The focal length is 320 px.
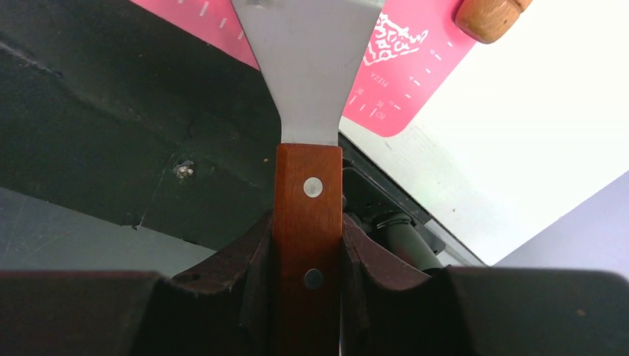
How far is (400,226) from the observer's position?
26.3 cm

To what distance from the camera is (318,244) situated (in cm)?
10.9

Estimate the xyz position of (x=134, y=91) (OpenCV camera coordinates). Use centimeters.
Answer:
(-8.6, -4.1, 15.4)

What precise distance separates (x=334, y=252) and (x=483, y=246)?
357 mm

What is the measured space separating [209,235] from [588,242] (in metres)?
0.48

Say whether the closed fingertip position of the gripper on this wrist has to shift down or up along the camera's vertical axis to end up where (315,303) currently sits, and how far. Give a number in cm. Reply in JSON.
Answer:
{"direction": "down", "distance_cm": 2.3}

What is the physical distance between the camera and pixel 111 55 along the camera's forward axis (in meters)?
0.14

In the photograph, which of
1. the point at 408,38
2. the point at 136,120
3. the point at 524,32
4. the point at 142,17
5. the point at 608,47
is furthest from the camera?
the point at 608,47

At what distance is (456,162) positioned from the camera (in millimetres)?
273

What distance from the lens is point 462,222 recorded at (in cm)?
34.1

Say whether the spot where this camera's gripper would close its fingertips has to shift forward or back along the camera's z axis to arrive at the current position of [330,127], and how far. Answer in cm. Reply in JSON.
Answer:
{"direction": "back", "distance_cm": 3.0}

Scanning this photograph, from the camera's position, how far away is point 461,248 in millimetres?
379

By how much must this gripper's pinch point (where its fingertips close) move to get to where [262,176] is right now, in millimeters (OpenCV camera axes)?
(-30, -19, 64)

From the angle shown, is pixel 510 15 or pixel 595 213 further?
pixel 595 213

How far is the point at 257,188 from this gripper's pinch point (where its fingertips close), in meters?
0.08

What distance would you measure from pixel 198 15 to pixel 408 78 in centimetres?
12.6

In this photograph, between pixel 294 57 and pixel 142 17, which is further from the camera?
pixel 142 17

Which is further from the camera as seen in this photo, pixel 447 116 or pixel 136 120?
pixel 447 116

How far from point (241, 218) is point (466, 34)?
184 millimetres

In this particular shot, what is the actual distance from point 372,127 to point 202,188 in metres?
0.12

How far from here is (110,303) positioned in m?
0.03

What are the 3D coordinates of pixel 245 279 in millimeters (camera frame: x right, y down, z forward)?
(-14, 22, 69)

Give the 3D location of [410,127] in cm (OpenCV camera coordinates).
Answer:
(7.0, -3.6, 23.1)

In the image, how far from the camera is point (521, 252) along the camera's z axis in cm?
46.2

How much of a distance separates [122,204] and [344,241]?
0.15 m

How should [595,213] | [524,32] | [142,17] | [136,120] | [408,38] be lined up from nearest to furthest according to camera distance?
[142,17]
[136,120]
[408,38]
[524,32]
[595,213]

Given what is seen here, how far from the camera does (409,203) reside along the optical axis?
29.0 centimetres
